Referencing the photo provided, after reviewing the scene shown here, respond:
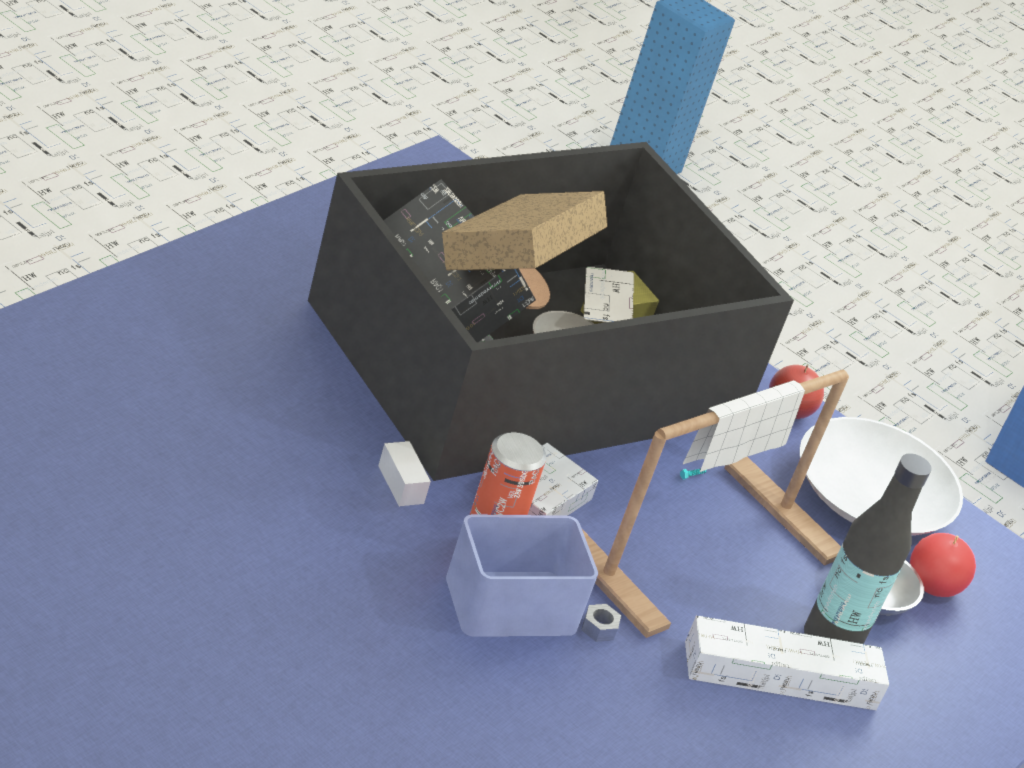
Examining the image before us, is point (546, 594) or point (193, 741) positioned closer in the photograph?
point (193, 741)

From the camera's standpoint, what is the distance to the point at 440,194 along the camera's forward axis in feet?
7.140

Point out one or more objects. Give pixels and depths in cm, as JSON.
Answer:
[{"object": "card", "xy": [608, 295], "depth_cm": 232.2}, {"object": "block", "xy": [404, 473], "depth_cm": 204.1}]

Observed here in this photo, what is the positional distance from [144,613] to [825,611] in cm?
65.2

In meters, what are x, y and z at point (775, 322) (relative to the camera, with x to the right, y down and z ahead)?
(0.280, -0.065, 2.205)

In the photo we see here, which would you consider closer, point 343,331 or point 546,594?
point 546,594

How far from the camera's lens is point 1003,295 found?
12.624 ft

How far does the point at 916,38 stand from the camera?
461.2cm

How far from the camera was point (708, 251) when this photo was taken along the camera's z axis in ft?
7.520

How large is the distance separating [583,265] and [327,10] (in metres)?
1.769

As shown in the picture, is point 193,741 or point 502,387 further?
point 502,387

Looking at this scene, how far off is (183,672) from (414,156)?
0.930 meters

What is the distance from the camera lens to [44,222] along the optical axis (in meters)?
3.298

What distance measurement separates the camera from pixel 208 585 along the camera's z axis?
1899mm

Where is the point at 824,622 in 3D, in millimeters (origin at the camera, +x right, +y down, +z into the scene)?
(304, 232, 2016)

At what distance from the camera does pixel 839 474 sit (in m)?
2.258

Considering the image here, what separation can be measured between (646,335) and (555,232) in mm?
140

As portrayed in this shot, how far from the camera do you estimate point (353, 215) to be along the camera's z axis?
2.153 m
